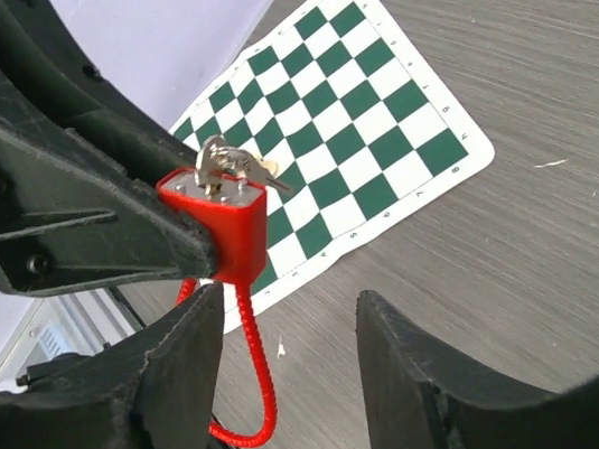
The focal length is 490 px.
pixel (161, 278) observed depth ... 154 millimeters
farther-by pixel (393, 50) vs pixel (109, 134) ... 360 millimeters
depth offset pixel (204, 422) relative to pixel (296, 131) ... -435 millimeters
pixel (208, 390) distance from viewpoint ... 124 millimeters
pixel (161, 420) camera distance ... 82 millimeters
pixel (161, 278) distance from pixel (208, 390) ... 44 millimeters
